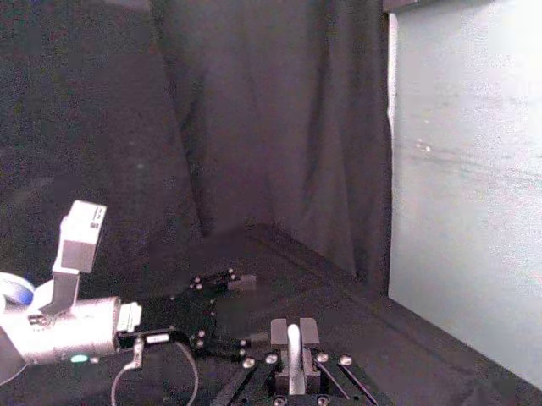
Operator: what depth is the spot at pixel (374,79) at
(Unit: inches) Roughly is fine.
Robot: 30 inches
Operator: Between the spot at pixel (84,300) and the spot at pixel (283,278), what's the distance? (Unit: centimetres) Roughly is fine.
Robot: 36 centimetres
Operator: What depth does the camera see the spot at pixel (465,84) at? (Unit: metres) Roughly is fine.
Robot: 0.65 metres
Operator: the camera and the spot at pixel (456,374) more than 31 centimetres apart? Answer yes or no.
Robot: Yes
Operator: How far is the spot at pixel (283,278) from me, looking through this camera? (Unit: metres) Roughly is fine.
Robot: 0.62 metres
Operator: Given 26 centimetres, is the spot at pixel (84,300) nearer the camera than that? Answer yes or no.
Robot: No
